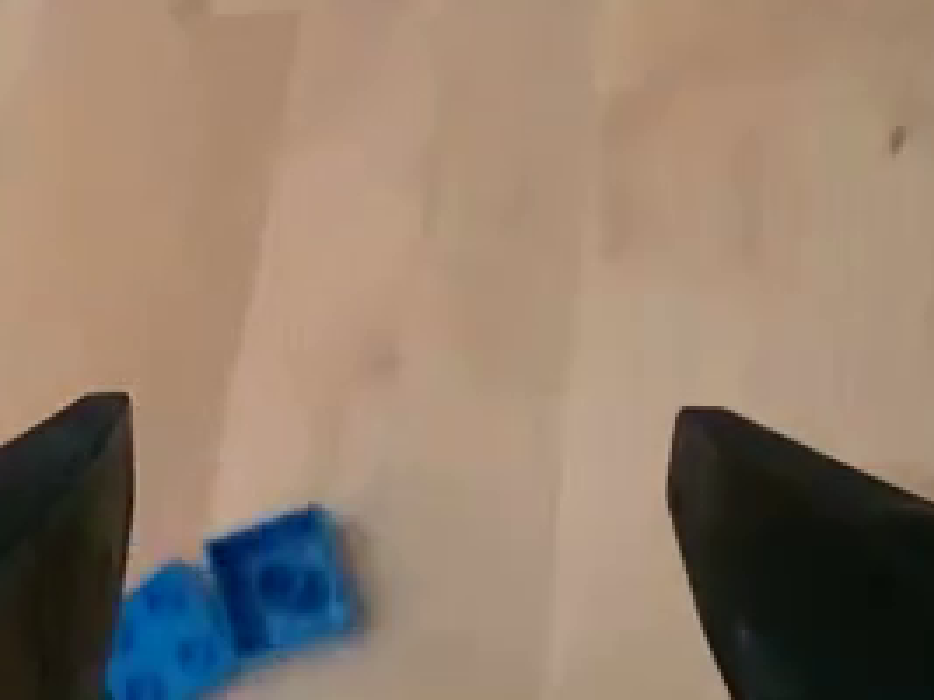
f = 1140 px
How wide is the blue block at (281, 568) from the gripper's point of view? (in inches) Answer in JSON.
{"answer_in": 1.2}
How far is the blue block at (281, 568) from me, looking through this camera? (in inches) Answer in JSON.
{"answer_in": 11.3}
